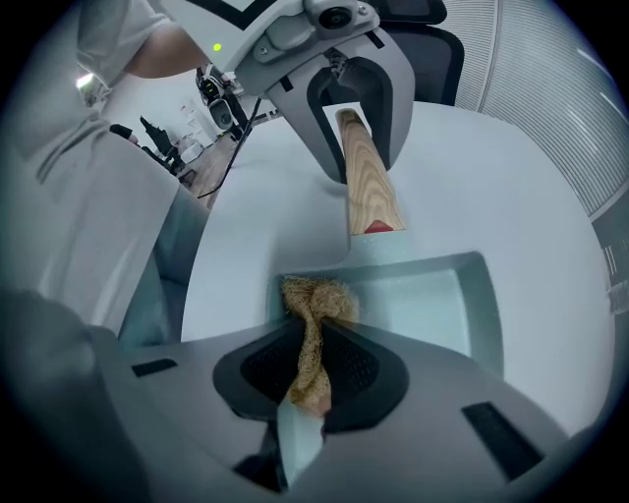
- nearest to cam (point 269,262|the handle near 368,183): The handle near 368,183.
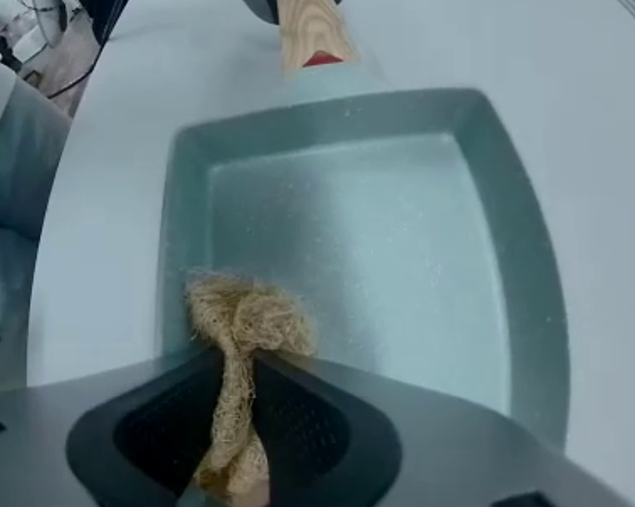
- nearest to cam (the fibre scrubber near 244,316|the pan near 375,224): The fibre scrubber.
